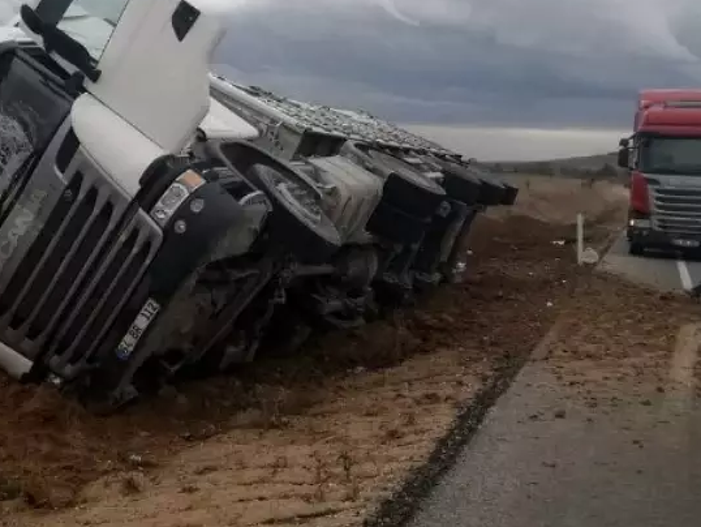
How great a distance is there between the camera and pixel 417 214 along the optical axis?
12.4 m

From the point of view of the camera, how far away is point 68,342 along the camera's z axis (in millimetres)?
8285

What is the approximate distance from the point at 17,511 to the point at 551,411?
3519mm

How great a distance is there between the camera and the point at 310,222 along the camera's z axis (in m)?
8.85

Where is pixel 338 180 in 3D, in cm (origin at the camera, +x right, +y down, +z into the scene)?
(-11, -69, 1073)

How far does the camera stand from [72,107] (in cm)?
844

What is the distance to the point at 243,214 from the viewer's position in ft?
26.2

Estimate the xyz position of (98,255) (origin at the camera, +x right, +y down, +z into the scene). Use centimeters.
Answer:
(-159, -5, 807)

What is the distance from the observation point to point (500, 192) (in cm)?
1587

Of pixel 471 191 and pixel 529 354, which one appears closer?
pixel 529 354

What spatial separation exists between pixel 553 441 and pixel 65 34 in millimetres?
4237

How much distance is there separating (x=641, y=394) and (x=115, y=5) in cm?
451

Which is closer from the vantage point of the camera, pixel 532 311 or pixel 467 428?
pixel 467 428

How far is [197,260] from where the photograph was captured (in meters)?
7.84

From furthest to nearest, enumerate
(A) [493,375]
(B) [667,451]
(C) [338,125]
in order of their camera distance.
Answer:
(C) [338,125], (A) [493,375], (B) [667,451]

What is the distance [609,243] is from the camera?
28.6m

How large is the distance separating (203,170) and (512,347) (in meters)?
4.23

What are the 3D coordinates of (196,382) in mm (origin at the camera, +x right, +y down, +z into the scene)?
(-1142, 879, 9521)

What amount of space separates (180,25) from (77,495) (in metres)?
3.27

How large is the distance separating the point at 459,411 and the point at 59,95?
3.37 m

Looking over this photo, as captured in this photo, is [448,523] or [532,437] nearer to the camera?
[448,523]

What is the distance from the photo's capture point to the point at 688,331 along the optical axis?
41.4ft

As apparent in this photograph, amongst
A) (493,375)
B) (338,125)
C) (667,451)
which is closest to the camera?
(667,451)
